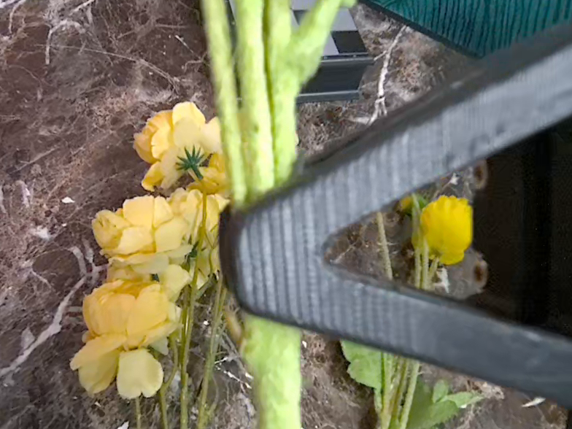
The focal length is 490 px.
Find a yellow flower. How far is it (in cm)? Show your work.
Position in the image: (139, 235)
Opposite edges: (107, 256), (177, 214)
Size in pixels = sqrt((177 - 107)^2 + (256 - 214)^2) = 82 px
Physical size: about 4.8 cm
Depth = focal length * physical size / size in pixels = 490 * 4.8 / 82 = 28.7 cm
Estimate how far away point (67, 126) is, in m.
0.40
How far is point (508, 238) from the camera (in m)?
0.10
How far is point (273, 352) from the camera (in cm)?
8.7
